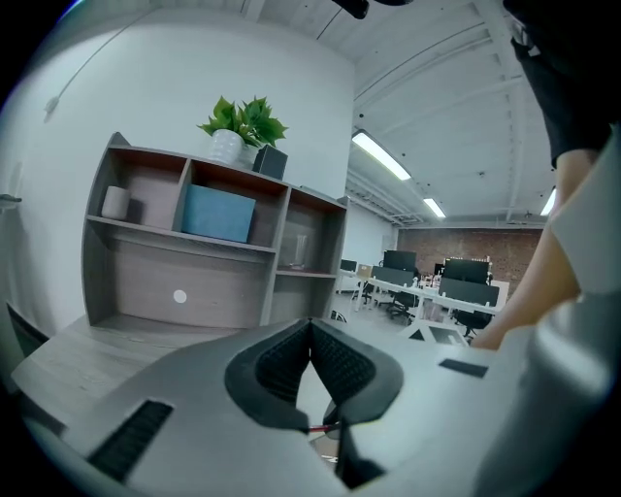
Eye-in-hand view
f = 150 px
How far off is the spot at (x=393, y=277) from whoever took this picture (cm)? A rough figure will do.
227
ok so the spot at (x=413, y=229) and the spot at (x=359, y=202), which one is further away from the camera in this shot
spot at (x=413, y=229)
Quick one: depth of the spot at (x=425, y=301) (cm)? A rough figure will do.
188
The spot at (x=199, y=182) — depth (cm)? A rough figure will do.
41
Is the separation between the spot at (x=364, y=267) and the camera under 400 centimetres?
yep
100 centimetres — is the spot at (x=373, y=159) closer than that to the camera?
nope
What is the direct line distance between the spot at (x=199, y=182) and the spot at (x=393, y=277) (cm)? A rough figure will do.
270
